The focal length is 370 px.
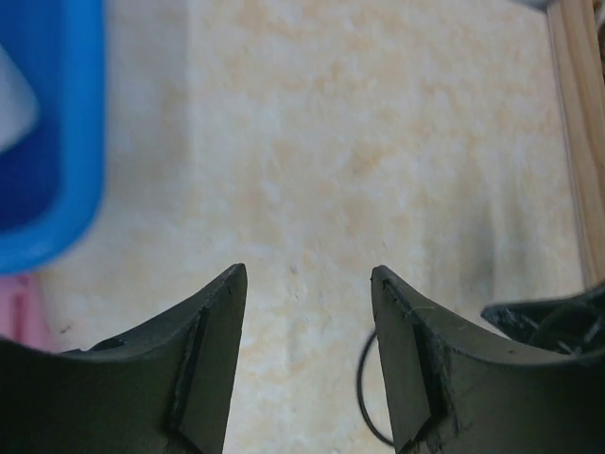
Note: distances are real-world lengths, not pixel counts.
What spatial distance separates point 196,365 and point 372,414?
1.082 ft

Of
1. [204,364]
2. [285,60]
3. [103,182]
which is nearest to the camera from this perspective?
[204,364]

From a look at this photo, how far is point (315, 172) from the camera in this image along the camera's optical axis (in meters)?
0.361

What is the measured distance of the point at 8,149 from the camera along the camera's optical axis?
0.260 meters

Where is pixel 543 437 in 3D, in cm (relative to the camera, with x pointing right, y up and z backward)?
(3.0, -2.6, -4.6)

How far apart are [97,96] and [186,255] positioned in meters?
0.157

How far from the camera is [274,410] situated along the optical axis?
0.324 m

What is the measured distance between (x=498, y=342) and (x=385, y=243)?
0.315 meters

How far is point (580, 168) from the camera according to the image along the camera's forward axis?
519 millimetres

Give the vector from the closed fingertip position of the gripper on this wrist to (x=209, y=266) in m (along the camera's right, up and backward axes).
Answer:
(-0.084, -0.013, -0.162)

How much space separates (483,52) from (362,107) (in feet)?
0.715

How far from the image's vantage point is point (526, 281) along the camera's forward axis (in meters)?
0.473

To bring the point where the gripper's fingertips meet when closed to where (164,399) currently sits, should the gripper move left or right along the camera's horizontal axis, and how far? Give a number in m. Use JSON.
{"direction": "left", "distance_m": 0.027}

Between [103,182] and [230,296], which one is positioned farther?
[103,182]

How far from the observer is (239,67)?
0.338m

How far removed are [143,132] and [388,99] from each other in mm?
254

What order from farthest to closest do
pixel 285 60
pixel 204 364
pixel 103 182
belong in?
pixel 285 60, pixel 103 182, pixel 204 364

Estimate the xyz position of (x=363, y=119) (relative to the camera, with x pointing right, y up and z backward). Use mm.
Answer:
(59, 114, -389)

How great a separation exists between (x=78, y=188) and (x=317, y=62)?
0.915 ft

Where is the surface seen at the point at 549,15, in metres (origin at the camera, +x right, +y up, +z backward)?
(0.361, 0.316, -0.544)

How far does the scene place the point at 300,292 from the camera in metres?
0.343

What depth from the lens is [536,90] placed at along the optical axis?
51.6 centimetres

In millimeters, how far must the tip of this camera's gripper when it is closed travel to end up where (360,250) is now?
231

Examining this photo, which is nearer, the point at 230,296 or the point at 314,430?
the point at 230,296

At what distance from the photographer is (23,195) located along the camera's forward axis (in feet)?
0.856

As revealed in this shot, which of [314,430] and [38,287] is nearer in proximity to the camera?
[38,287]

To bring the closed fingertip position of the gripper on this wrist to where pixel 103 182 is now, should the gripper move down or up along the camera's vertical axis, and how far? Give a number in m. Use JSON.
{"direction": "up", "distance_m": 0.041}
